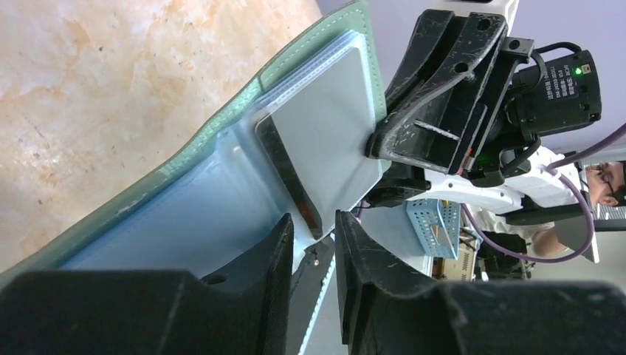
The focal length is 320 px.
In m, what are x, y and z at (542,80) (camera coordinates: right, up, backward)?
(0.176, 0.076, -0.248)

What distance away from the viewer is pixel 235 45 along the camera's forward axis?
388 mm

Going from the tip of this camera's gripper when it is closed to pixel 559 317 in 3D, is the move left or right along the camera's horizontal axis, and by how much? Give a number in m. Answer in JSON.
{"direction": "right", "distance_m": 0.025}

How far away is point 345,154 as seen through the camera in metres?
0.15

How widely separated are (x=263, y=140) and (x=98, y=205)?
19.7cm

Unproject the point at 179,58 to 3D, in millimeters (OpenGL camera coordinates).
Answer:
(-139, 119, -317)

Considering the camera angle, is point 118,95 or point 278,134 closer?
point 278,134

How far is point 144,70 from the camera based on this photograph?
0.28m

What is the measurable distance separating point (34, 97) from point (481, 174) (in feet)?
1.26

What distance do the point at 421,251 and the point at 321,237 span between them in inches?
30.79

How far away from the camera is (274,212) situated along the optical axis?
13.4 centimetres

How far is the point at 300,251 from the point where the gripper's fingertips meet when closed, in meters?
0.02

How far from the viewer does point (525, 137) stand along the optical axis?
0.923 feet

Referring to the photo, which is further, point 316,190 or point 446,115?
point 446,115

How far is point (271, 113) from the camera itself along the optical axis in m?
0.11

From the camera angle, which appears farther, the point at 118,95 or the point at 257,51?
the point at 257,51

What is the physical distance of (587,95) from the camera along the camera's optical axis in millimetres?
233

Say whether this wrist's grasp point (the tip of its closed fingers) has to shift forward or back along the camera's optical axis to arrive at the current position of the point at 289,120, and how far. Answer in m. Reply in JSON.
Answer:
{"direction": "back", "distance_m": 0.031}

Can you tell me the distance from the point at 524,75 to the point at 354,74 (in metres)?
0.20

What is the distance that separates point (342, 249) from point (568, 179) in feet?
1.40

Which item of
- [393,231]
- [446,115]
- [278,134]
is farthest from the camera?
[393,231]

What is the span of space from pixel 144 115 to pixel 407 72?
225 mm

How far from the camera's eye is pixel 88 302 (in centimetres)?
3.2

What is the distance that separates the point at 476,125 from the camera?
0.20m

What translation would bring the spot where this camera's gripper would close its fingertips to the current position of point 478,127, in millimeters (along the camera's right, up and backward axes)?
(106, 52, -61)

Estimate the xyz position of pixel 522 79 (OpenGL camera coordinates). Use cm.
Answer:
(16.4, 7.9, -25.4)

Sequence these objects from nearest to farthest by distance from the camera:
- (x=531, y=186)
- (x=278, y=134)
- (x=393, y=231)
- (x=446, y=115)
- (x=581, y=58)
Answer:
1. (x=278, y=134)
2. (x=446, y=115)
3. (x=581, y=58)
4. (x=531, y=186)
5. (x=393, y=231)
